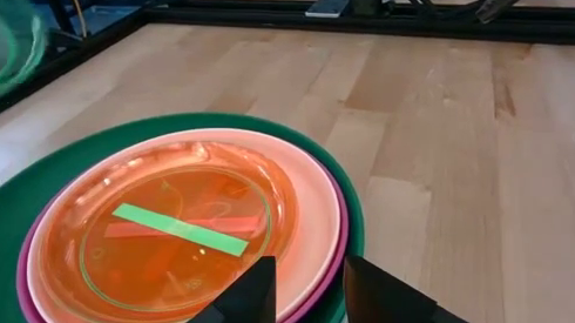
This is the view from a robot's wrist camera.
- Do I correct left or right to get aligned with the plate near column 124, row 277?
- Left.
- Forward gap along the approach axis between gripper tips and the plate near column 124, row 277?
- 9.4 centimeters.
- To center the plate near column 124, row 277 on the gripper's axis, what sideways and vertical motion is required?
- Left 9.6 centimeters, down 5.8 centimeters.
